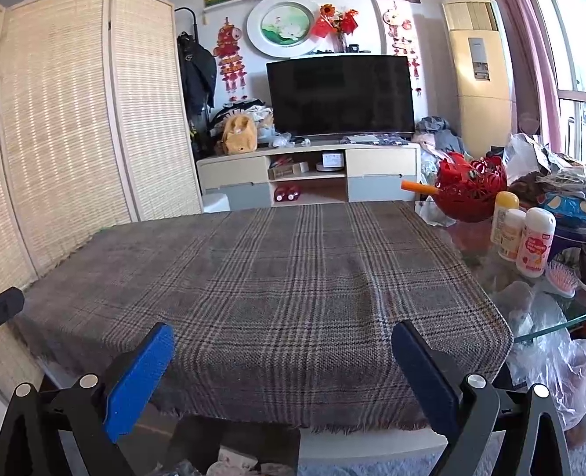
The point at column 322, row 67 has a depth from the camera of 5.6 feet.
The scene depth at the point at column 239, row 373 is 0.9 feet.
Along the camera's viewing axis, the point at column 200, row 351 is 0.9 feet out.
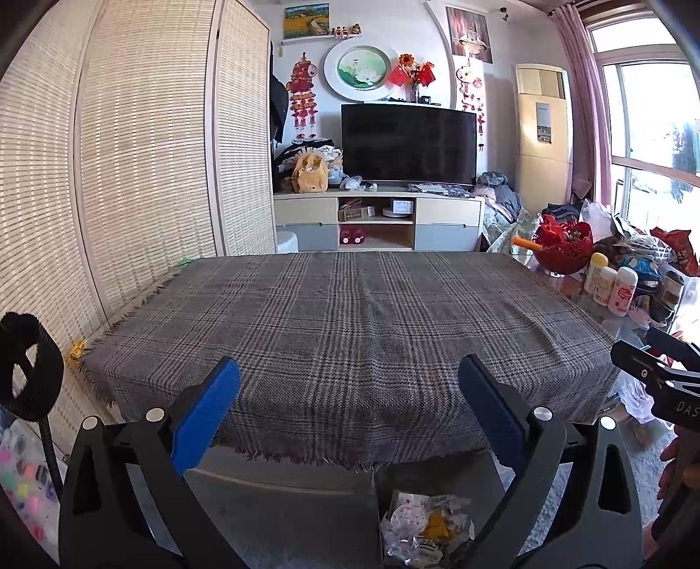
The point at column 303, row 448 has a depth from the camera of 1.0 feet.
The scene depth at the point at column 270, row 195 is 4.1 feet.
Along the camera's viewing axis, the point at column 523, row 212 is 5.5 feet out.
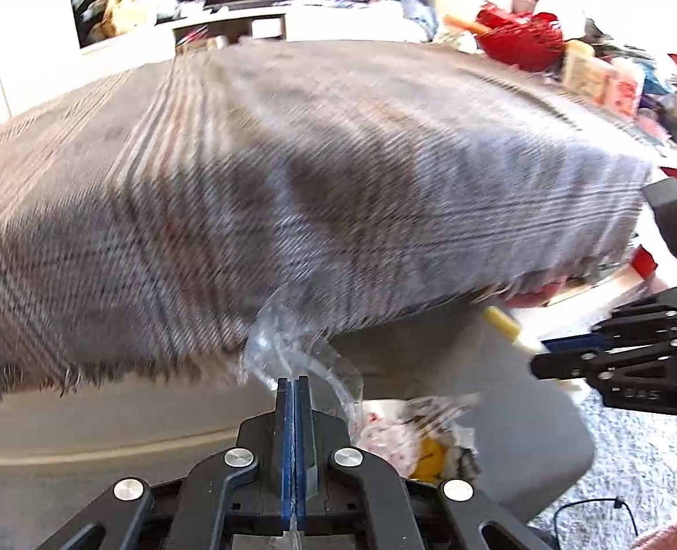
The point at column 108, row 183 has a depth from the camera of 0.5 feet.
The scene depth at the point at column 209, row 181 is 0.5 feet.
Along the camera's viewing axis, the point at column 184, row 269 is 0.6 feet out.
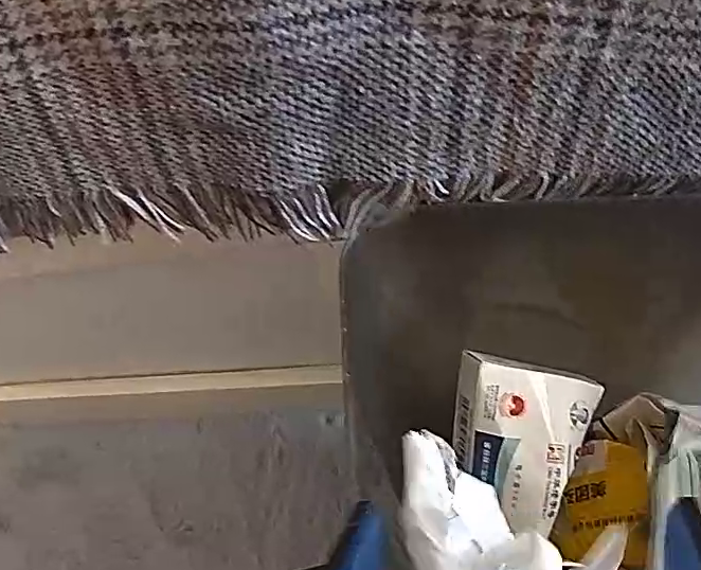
The point at column 233, row 508 has a depth from the camera of 1.3 feet.
The scene depth at the point at column 419, row 172 is 0.6 feet.
Along the camera's viewing axis, the point at column 442, row 362 is 0.6 feet out.
